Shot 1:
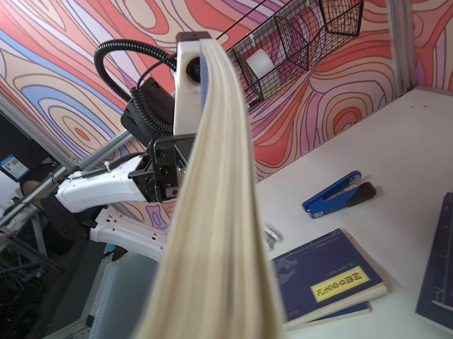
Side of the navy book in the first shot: right.
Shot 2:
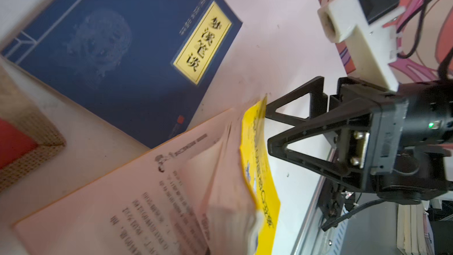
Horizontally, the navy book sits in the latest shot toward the left.
